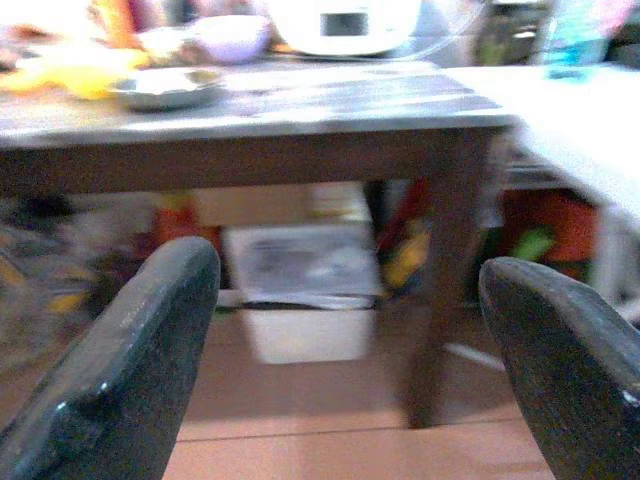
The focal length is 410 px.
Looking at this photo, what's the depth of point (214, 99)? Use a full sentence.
The distance from the camera to point (214, 99) is 56.0 cm.

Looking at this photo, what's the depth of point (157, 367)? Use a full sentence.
The distance from the camera to point (157, 367) is 6.6 cm.

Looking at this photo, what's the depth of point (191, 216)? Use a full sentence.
The distance from the camera to point (191, 216) is 110.4 cm.

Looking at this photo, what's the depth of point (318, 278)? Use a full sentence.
The distance from the camera to point (318, 278) is 94.9 cm.

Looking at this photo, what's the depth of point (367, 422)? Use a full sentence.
The distance from the camera to point (367, 422) is 92.9 cm.

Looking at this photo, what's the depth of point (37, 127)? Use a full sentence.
The distance from the camera to point (37, 127) is 48.3 cm.

